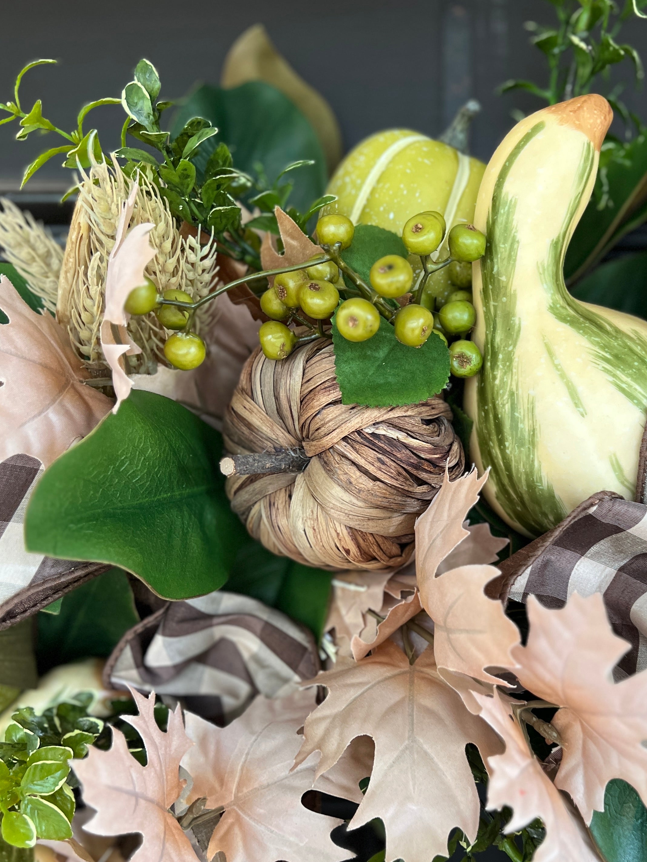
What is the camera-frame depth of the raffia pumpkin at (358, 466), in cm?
46.2
